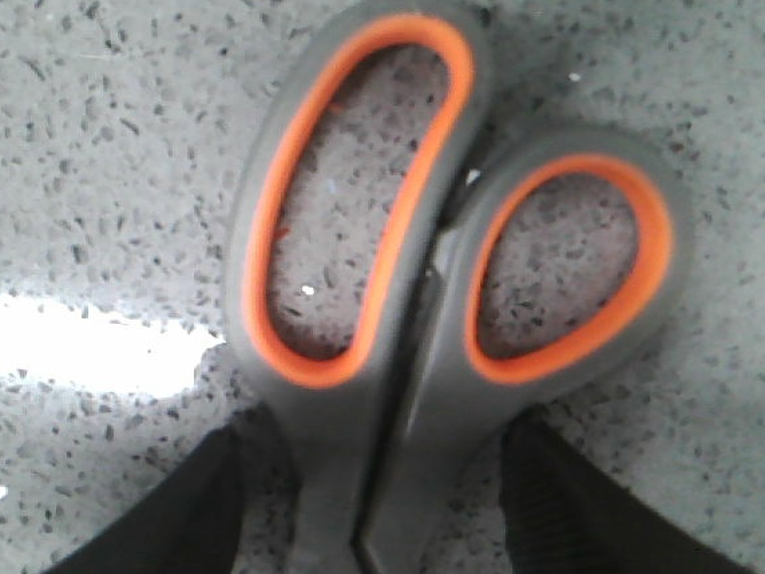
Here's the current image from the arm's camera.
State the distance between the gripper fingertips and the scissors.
4 millimeters

